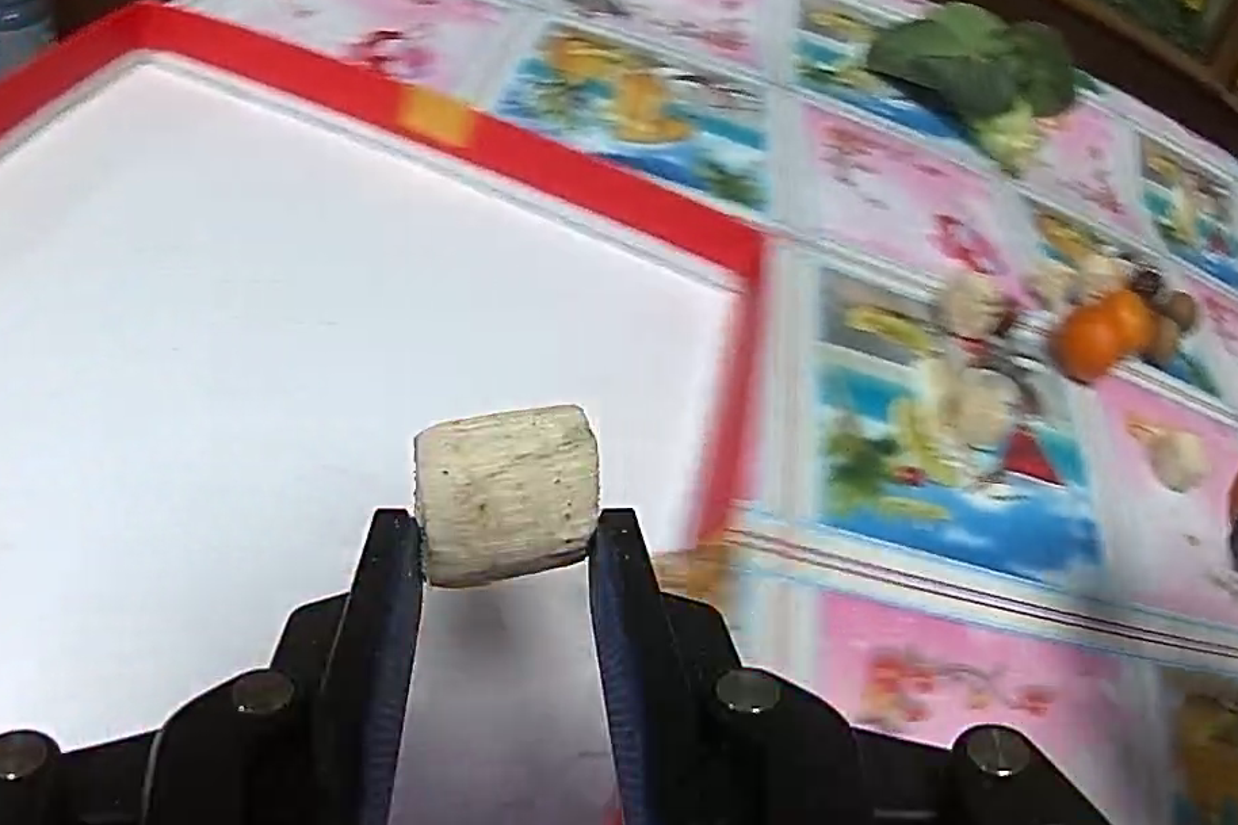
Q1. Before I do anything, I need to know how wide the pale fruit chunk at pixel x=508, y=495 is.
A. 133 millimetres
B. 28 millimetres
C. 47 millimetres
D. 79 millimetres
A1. B

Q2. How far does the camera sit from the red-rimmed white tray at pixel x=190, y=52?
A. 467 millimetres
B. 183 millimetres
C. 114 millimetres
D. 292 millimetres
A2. D

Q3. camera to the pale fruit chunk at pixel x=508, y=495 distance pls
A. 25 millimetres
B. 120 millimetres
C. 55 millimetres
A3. B

